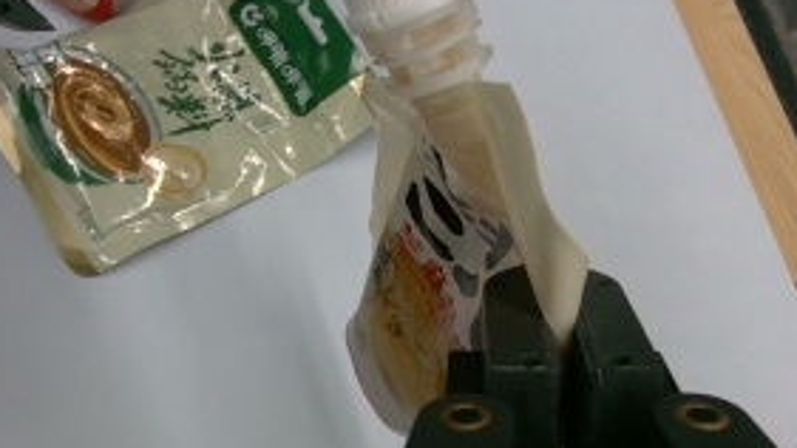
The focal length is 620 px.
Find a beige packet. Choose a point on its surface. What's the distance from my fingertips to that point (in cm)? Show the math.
Where the fingertips would meet: at (541, 313), depth ~ 11.2 cm
Beige packet: at (165, 114), depth ~ 30.4 cm
Forward = object depth - fingertip depth = 30.4 - 11.2 = 19.2 cm
Right of the fingertips ~ -17.1 cm
Down from the fingertips ~ -8.7 cm
Straight-line distance = sqrt(forward**2 + right**2 + down**2) = sqrt(19.2**2 + (-17.1)**2 + (-8.7)**2) = 27.1 cm
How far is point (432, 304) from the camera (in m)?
0.134
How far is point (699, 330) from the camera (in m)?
0.397
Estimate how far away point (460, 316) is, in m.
0.125
